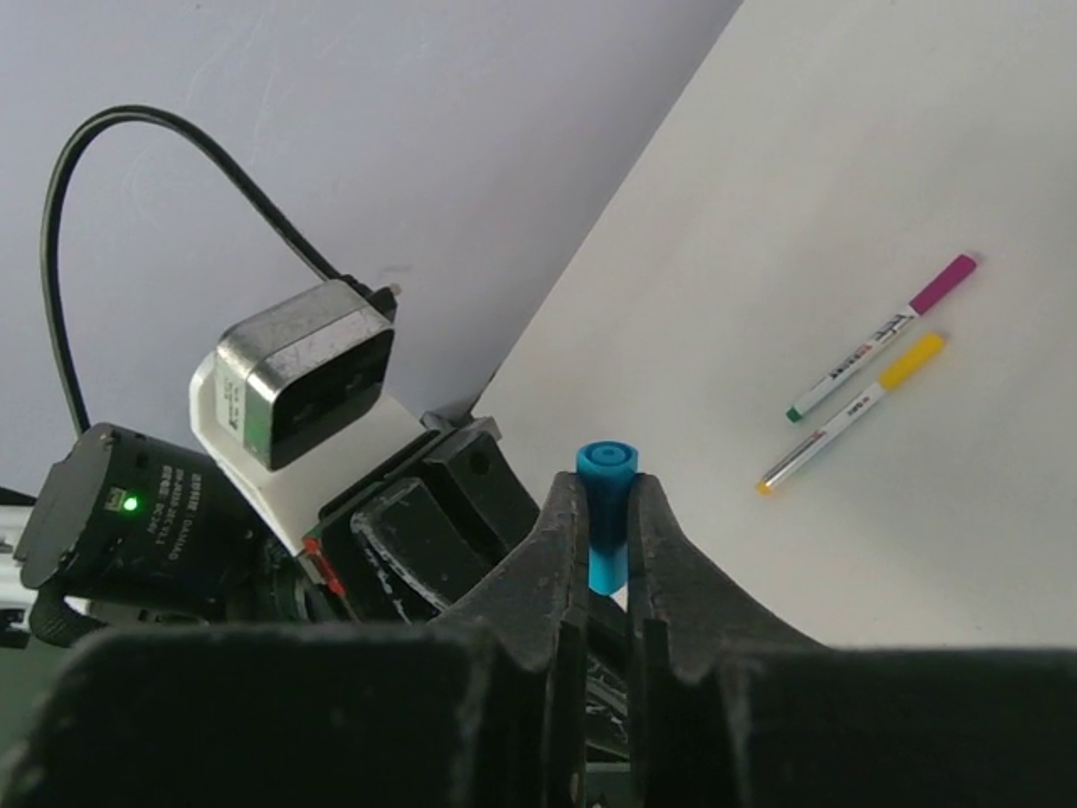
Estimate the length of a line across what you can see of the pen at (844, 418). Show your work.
True size ≈ 14.2 cm
Endpoints: (759, 492), (940, 336)
Size in the image = √((940 - 759)² + (492 - 336)²) = 239 px
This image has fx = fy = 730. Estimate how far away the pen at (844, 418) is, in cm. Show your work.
Depth = focal length · true size / size in the image = 730 · 14.2 / 239 = 43.4 cm
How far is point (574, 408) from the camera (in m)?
0.630
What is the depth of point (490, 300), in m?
0.767
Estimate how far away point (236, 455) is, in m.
0.201
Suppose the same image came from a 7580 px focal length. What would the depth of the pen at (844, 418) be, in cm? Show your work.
Depth = focal length · true size / size in the image = 7580 · 14.2 / 239 = 450.4 cm
